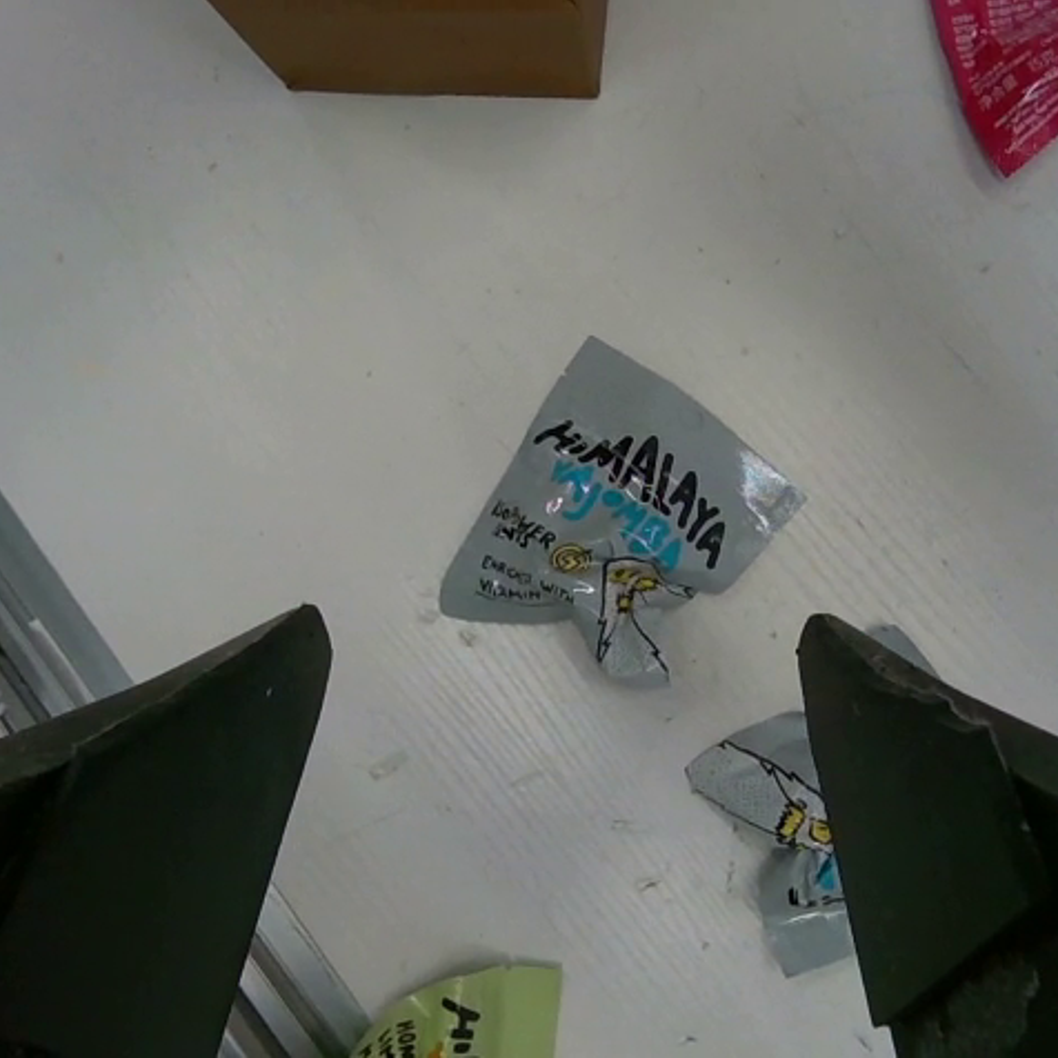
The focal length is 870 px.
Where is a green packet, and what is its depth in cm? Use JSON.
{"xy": [496, 1012], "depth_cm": 27.8}
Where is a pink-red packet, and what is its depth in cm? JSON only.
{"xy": [1030, 52], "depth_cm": 25.9}
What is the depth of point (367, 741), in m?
0.29
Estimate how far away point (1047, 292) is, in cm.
27.5
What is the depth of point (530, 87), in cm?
28.7
